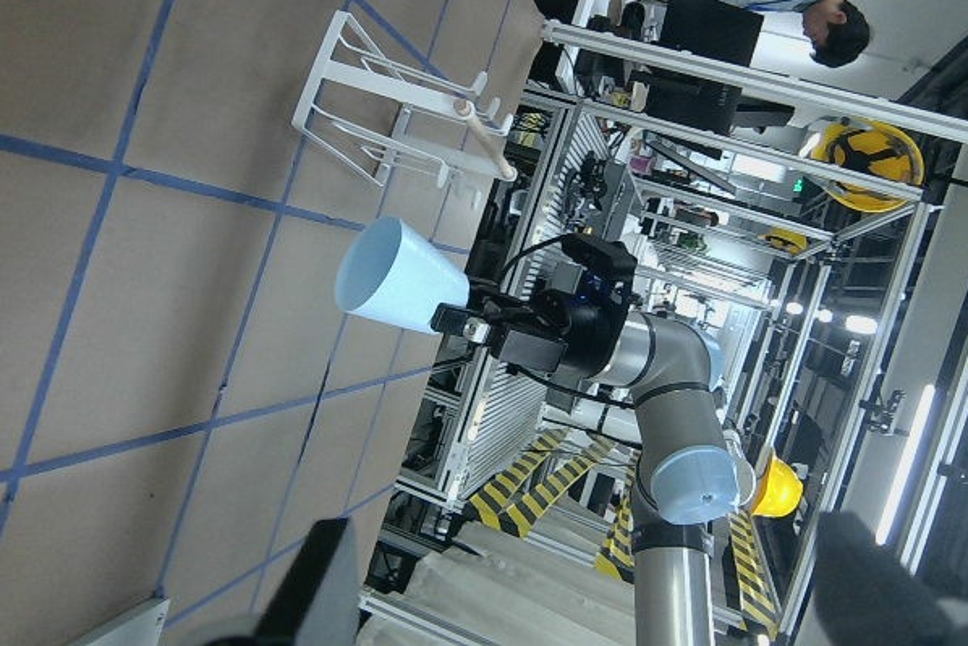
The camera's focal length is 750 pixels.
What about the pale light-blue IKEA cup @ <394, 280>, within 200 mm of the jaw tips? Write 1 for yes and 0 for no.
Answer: 0
